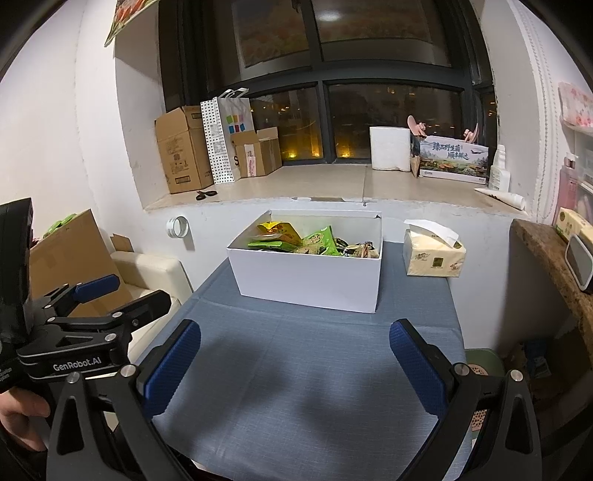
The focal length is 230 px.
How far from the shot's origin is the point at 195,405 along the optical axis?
252 millimetres

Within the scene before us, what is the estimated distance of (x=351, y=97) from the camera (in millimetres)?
909

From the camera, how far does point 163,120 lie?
0.807 metres

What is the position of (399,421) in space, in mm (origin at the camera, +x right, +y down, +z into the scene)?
(138, 233, 204)

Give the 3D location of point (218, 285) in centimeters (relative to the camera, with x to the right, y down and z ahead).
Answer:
(-18.8, 10.6, 52.2)

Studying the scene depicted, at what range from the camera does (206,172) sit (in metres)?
0.942

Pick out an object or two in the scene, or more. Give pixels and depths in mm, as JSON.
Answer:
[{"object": "tissue box", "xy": [433, 255], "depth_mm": 424}]

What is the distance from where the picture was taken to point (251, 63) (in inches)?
37.12

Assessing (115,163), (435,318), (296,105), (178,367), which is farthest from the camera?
(296,105)

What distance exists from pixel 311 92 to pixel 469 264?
998 millimetres

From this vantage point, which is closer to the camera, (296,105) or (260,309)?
(260,309)

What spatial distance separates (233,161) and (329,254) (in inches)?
28.38

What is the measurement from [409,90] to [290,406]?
1205 mm

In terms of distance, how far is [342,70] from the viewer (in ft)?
2.686

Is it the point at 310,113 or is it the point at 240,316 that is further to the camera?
the point at 310,113

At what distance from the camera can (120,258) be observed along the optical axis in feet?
3.265

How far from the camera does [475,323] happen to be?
0.618 metres

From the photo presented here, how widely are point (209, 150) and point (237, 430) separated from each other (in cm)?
100.4
